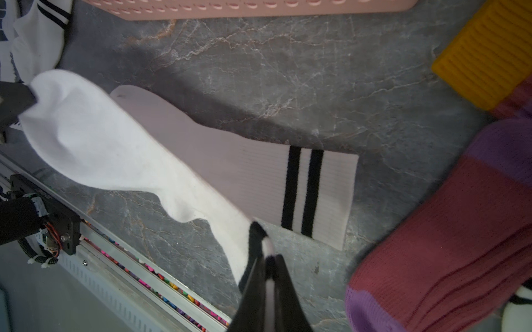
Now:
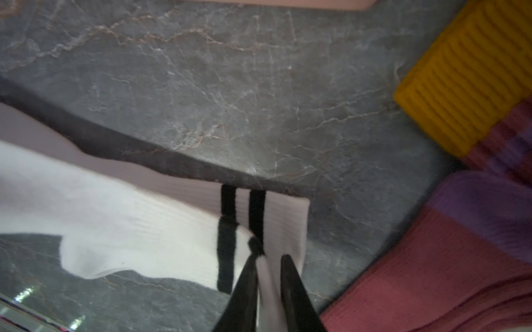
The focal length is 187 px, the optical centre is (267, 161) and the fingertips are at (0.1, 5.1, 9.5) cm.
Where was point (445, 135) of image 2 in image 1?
[475, 94]
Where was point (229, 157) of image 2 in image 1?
[298, 122]
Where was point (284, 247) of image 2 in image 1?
[335, 196]
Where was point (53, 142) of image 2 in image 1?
[174, 117]
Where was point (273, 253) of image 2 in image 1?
[325, 202]
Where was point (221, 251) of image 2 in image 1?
[286, 196]
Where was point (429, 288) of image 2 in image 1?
[468, 228]
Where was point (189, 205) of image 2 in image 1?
[264, 163]
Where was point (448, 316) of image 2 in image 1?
[489, 255]
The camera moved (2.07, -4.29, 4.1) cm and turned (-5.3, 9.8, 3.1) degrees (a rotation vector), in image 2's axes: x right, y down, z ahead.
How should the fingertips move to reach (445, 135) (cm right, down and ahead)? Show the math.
Match in image 1: (475, 94)
Lens distortion: small
With the camera's turn undone = (475, 94) rotated by (5.3, -9.8, -3.1) degrees = (417, 76)
Shift in y = 76 − 135 = -59 px
Pixels from centre = 76 − 161 = -85 px
Depth = (focal length × move down − pixels from centre × move ahead) / shift = (187 × (-4.29) − (-85) × 4.1) / (-59) = (-802.23 − (-348.5)) / (-59) = -453.73 / (-59) = 7.7 cm
Right of the camera = (x − centre x) × depth / focal length = (445 − 267) × 7.7 / 187 = 7.3 cm
Down from the camera = (y − centre y) × depth / focal length = (135 − 161) × 7.7 / 187 = -1.1 cm
From the fingertips = (right, down, depth) − fingertips = (7.3, -1.1, 7.7) − (0.1, 5.1, 9.5) = (7.2, -6.2, -1.8) cm
Would closing now pinch that exact spot? no
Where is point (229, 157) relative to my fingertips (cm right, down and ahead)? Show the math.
Match in image 1: (298, 122)
Lens distortion: small
With the camera's turn undone = (298, 122) rotated by (5.3, -9.8, -3.1) degrees = (263, 103)
Shift in y = 103 − 157 = -54 px
Pixels from centre = 103 − 161 = -58 px
Depth = (focal length × move down − pixels from centre × move ahead) / shift = (187 × (-4.29) − (-58) × 4.1) / (-54) = (-802.23 − (-237.8)) / (-54) = -564.43 / (-54) = 10.5 cm
Right of the camera = (x − centre x) × depth / focal length = (229 − 267) × 10.5 / 187 = -2.1 cm
Down from the camera = (y − centre y) × depth / focal length = (157 − 161) × 10.5 / 187 = -0.2 cm
From the fingertips = (right, down, depth) − fingertips = (-2.1, -0.2, 10.5) − (0.1, 5.1, 9.5) = (-2.2, -5.3, 1.0) cm
Would closing now pinch that exact spot? no
